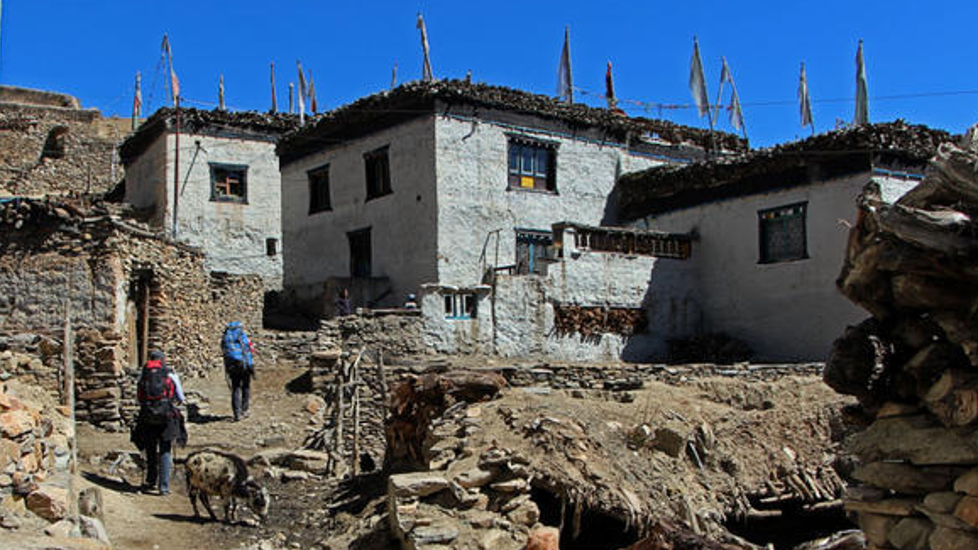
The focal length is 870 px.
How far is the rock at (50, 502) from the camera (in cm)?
669.1
